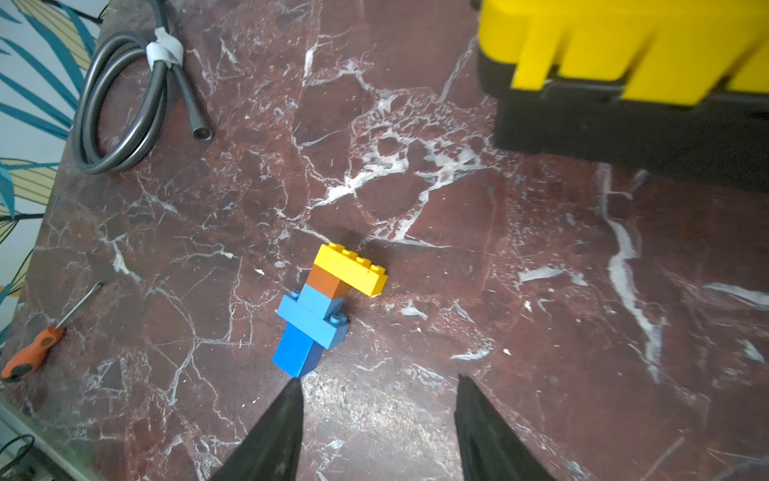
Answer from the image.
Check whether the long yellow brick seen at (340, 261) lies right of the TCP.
no
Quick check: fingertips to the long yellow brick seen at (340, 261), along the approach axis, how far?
151 millimeters forward.
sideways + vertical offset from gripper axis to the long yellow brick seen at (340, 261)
37 millimeters left and 43 millimeters down.
